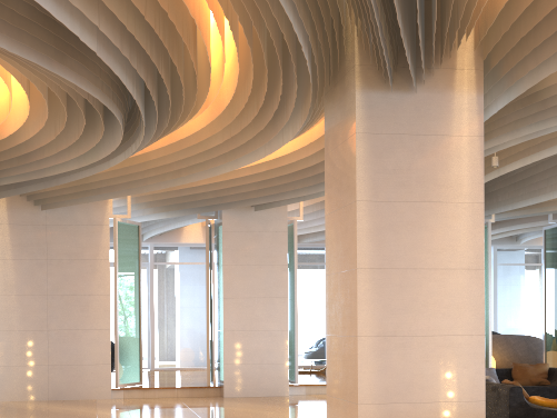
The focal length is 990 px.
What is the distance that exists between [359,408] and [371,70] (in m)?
3.12

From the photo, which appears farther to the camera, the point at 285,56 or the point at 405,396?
the point at 285,56

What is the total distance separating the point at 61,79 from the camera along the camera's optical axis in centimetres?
911

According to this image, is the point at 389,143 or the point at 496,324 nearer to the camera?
the point at 389,143

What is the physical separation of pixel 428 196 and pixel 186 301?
56.8ft

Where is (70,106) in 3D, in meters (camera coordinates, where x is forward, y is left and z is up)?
(12.74, 2.63, 1.28)

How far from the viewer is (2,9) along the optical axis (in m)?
7.62

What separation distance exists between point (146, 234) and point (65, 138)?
457 inches

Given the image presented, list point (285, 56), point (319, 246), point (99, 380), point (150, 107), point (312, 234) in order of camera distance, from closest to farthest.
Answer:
1. point (285, 56)
2. point (150, 107)
3. point (99, 380)
4. point (312, 234)
5. point (319, 246)

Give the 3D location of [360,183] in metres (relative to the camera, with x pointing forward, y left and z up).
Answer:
(9.19, -0.76, 0.22)

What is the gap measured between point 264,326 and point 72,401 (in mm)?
3802

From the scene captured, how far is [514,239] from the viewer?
27317 mm

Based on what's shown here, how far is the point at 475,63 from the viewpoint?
9533mm

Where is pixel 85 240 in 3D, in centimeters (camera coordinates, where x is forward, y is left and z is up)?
(1839, 359, -59)

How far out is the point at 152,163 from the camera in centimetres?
1510

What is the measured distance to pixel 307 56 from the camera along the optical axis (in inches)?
323

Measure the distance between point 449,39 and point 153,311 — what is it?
1734 cm

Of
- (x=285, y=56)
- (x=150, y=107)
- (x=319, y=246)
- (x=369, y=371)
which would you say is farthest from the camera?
(x=319, y=246)

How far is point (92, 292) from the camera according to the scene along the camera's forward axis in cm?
1830

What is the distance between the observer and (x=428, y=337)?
30.0ft

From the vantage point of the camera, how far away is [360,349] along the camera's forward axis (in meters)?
9.01

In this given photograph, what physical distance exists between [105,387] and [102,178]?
167 inches

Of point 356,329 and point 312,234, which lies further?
point 312,234
